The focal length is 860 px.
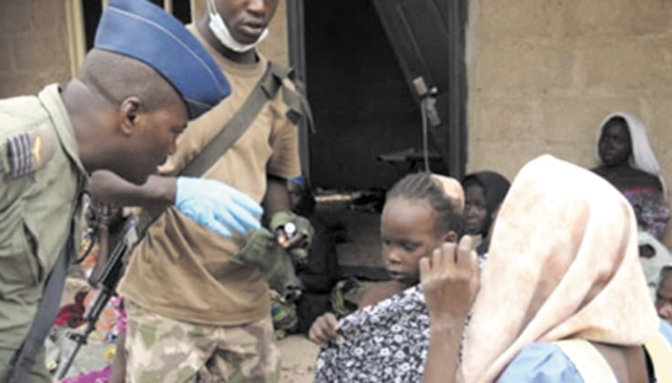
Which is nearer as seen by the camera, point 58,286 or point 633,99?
point 58,286

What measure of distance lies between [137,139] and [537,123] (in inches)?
136

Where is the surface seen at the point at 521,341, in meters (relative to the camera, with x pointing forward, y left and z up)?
(1.59, -0.34, -0.27)

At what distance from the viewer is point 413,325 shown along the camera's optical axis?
2.10 metres

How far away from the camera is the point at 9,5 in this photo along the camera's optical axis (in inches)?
240

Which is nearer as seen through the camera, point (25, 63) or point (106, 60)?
point (106, 60)

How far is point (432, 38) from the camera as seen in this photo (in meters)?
4.97

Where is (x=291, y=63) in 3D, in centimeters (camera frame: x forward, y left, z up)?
(489, 25, 72)

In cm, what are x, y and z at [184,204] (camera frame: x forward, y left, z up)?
(231, 41, -3)

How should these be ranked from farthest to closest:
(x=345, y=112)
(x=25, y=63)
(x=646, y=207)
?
(x=345, y=112) → (x=25, y=63) → (x=646, y=207)

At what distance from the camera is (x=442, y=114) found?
5.01 meters

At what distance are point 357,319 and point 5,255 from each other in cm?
91

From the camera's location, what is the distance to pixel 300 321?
15.9 ft

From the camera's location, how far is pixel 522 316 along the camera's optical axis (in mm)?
1616

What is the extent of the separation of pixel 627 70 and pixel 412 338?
116 inches

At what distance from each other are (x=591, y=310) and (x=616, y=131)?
3161 mm

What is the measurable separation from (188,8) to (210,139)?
3001 millimetres

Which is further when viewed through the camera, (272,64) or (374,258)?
(374,258)

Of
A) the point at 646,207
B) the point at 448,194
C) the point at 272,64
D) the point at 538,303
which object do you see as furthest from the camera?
the point at 646,207

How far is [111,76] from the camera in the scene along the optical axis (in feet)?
5.42

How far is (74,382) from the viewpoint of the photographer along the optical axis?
12.6ft

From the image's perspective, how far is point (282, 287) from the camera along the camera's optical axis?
247 centimetres

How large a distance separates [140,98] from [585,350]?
0.94 m
